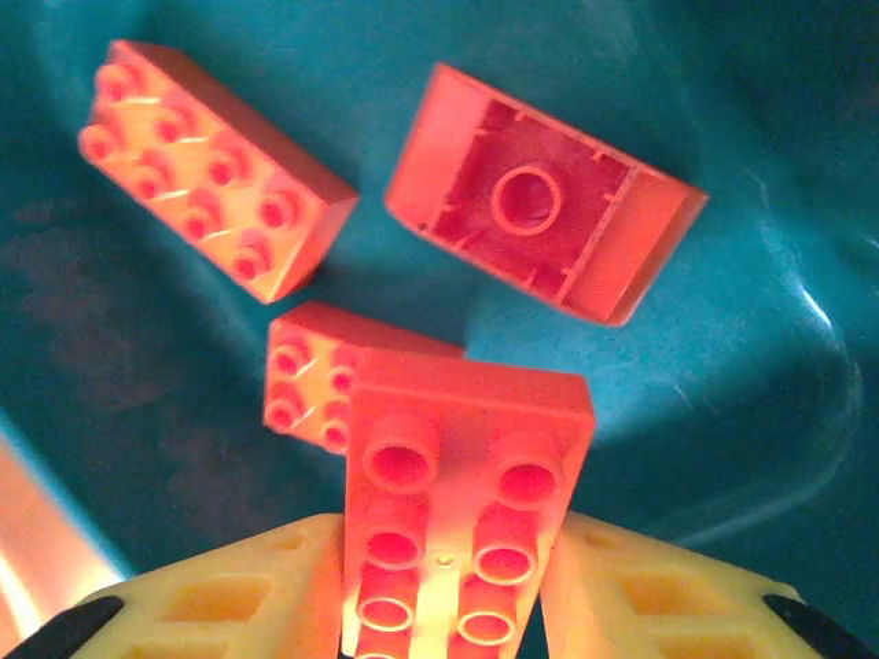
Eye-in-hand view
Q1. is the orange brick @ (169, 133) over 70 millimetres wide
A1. no

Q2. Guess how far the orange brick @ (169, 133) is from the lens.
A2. I'd estimate 128 millimetres.

